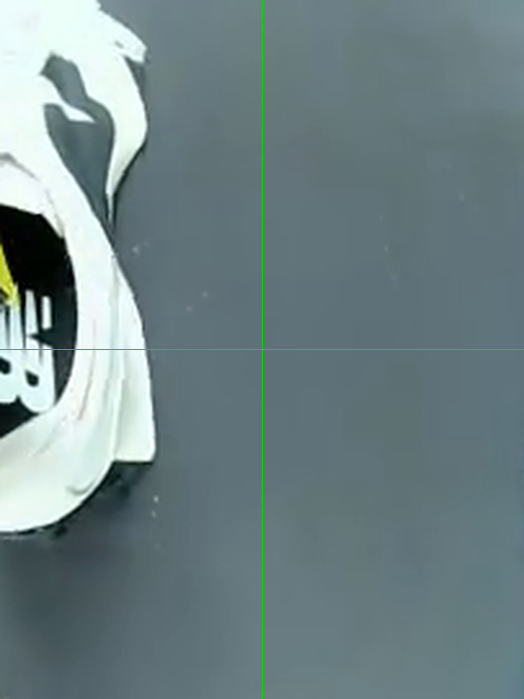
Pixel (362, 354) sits 0.252 m from the camera.
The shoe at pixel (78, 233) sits 0.155 m from the camera.
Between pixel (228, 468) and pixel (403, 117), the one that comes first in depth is pixel (228, 468).
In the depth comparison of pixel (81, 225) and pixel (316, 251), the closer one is pixel (81, 225).
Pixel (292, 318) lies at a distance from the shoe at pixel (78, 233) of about 0.117 m.
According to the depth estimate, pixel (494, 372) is 0.263 m from the camera.
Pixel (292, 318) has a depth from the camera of 0.249 m.
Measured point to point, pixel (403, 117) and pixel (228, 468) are 0.209 m apart.
